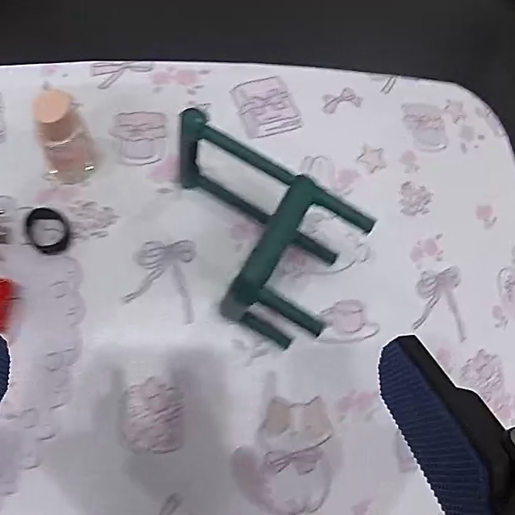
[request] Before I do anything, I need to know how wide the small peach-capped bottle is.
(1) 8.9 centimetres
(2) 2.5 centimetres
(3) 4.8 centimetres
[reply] (2) 2.5 centimetres
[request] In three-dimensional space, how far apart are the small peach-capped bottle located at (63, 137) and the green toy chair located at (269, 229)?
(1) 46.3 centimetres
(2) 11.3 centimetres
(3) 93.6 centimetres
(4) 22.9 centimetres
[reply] (2) 11.3 centimetres
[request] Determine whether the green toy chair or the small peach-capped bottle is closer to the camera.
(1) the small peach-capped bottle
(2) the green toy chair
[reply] (2) the green toy chair
